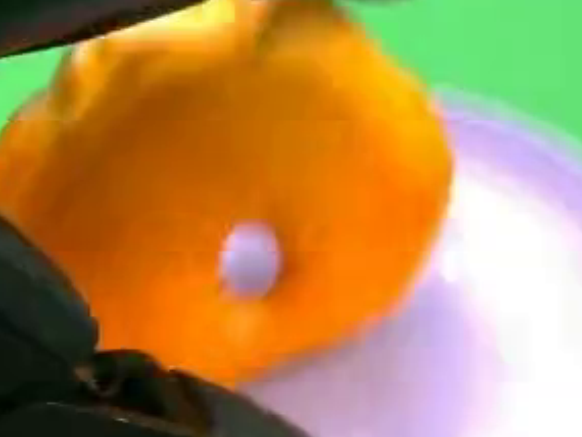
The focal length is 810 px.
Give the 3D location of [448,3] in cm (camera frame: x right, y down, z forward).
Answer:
(7.7, -10.7, 39.5)

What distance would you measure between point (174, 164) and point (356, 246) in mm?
51

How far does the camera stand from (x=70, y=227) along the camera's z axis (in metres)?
0.152

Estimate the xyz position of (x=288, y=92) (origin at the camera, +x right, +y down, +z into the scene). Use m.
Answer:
(0.000, -0.025, 0.158)

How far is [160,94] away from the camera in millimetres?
148

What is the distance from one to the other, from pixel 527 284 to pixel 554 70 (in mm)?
141

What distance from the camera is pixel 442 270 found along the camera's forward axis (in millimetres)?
243

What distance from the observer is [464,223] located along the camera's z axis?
0.255m

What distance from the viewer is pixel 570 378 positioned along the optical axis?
21.0 centimetres

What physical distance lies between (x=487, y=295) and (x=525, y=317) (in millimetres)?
13

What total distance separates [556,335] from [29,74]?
0.839 feet

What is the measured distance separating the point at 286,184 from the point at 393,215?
0.028 metres

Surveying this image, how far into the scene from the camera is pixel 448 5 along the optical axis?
39.3 cm

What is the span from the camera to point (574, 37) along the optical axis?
363 mm

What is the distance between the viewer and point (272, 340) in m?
0.201

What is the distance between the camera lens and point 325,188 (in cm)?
17.3

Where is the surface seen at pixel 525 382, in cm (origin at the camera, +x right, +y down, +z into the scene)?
(6.1, 4.3, 21.2)
